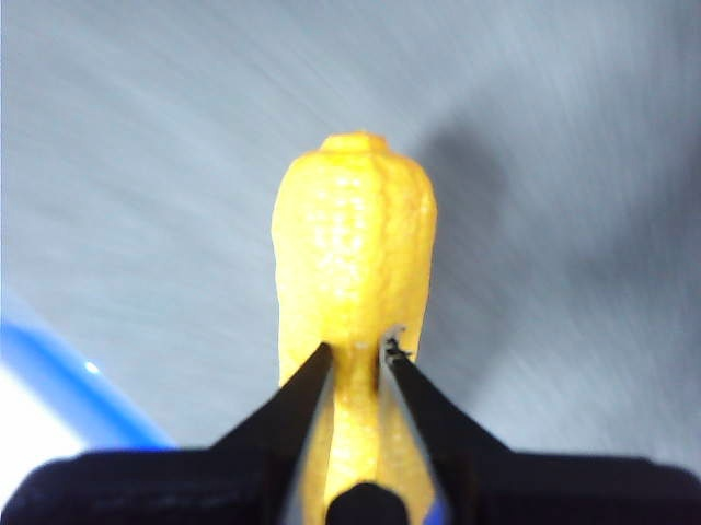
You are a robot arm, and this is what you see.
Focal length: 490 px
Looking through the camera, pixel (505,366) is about 0.20 m away.
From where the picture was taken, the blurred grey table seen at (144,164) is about 0.21 m away.
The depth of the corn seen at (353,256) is 0.12 m.
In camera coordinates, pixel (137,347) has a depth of 0.22 m.
